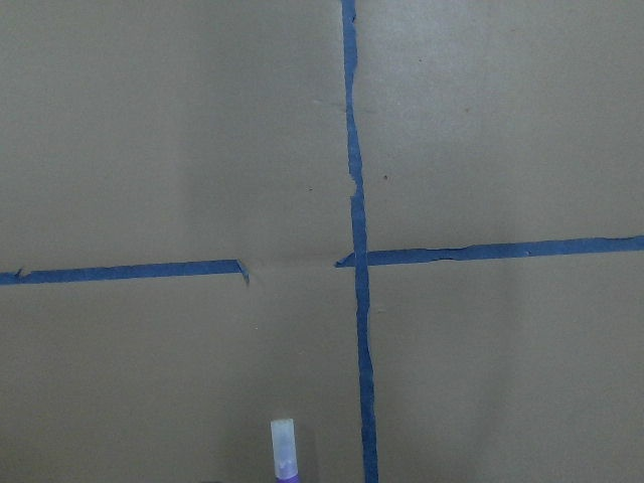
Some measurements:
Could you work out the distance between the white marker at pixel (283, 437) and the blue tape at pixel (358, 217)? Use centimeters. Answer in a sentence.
Taking depth into account, the white marker at pixel (283, 437) and the blue tape at pixel (358, 217) are 16.1cm apart.
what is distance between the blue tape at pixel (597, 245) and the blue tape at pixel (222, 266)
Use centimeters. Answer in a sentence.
The blue tape at pixel (222, 266) lies at a distance from the blue tape at pixel (597, 245) of about 26.1cm.
